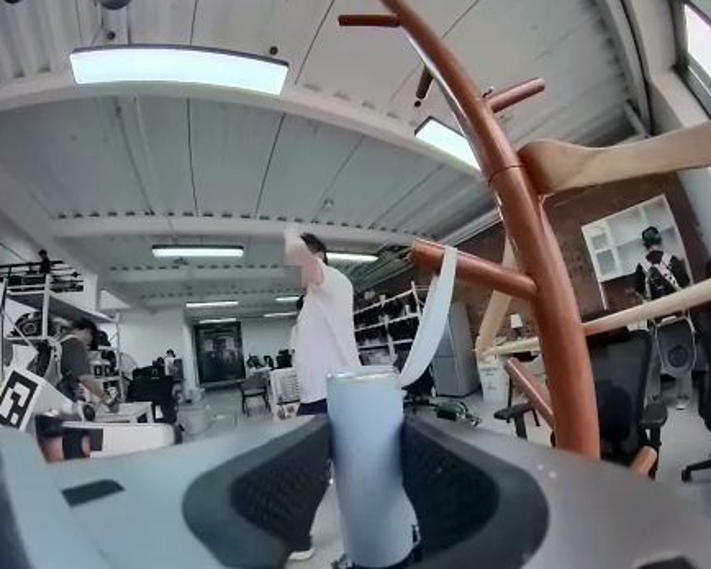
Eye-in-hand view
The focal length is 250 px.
From the camera, how far is point column 428, row 186? A rough figure will do.
3.0m

How far would I have to move to get from point column 428, row 186 to the peg seen at column 469, row 271 in a straight line? A rough figure will do.
3.2m

If you stretched a string from point column 544, row 104 straight to point column 472, row 179, how long would it be? A rough figure will do.
1.3m

